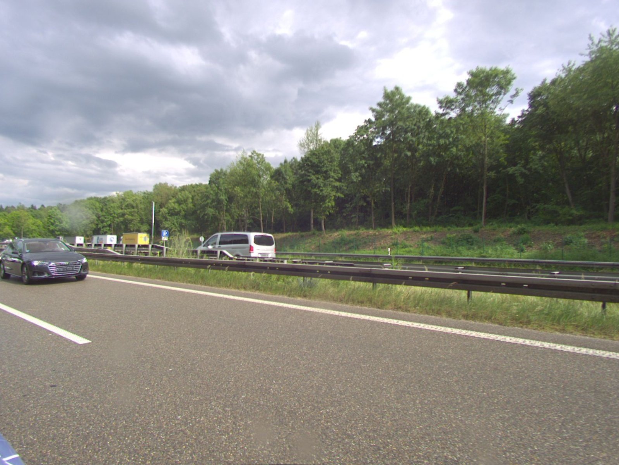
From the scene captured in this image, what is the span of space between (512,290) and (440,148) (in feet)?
151

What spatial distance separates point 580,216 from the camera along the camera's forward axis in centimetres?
4174

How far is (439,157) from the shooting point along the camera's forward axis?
55587 millimetres

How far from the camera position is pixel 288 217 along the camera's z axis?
74.0 meters

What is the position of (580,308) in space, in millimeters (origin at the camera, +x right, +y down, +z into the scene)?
(4089, 1117, 6124)

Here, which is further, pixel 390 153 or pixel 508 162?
pixel 390 153

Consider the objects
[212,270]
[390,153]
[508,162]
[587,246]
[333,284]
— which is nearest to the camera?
[333,284]

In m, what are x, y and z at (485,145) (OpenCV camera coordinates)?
(20.31, -9.79, 45.98)

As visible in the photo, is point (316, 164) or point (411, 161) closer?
point (316, 164)

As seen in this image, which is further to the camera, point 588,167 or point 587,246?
point 588,167

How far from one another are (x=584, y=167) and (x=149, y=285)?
47009 mm

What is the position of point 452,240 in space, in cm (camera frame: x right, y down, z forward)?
(1261, 70, 3513)

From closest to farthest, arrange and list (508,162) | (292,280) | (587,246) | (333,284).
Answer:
(333,284)
(292,280)
(587,246)
(508,162)

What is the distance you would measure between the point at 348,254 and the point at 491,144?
834 inches

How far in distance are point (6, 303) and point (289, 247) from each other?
10.5 metres

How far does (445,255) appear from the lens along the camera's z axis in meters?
32.6

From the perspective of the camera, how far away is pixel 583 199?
1630 inches

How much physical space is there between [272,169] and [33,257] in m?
49.4

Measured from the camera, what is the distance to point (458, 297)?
24.3ft

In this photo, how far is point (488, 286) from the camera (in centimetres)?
695

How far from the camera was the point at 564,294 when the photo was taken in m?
6.25

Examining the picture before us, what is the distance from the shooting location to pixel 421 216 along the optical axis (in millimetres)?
59046

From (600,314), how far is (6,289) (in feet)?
47.6
